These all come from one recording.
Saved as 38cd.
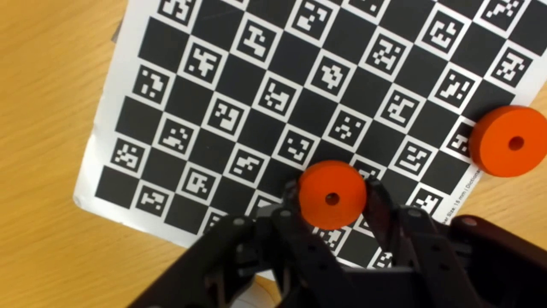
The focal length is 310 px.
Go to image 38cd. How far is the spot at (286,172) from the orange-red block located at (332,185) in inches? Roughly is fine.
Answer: 1 inch
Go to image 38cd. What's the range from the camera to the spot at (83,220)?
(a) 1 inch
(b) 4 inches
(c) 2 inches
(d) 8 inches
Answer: (d) 8 inches
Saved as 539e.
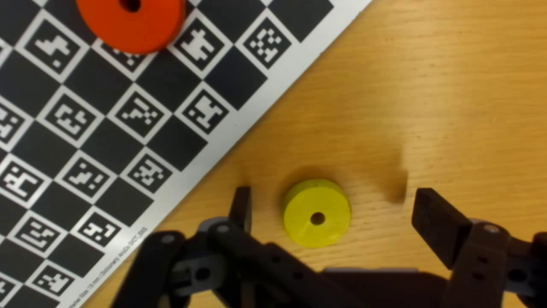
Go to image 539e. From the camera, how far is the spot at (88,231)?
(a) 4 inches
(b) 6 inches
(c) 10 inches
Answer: (b) 6 inches
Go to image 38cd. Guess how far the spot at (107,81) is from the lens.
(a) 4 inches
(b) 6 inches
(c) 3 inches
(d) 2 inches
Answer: (b) 6 inches
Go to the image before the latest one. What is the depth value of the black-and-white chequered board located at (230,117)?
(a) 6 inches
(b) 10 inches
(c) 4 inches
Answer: (a) 6 inches
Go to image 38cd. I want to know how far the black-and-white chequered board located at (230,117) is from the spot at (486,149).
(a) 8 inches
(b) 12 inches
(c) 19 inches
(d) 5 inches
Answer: (d) 5 inches
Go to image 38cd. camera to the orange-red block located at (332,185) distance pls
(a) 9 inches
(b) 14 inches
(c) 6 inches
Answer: (c) 6 inches
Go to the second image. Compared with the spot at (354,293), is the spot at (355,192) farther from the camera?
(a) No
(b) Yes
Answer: (b) Yes
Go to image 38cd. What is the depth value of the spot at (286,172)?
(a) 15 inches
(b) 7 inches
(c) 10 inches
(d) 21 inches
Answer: (b) 7 inches
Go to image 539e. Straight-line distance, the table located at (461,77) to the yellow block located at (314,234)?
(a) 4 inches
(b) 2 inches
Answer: (a) 4 inches
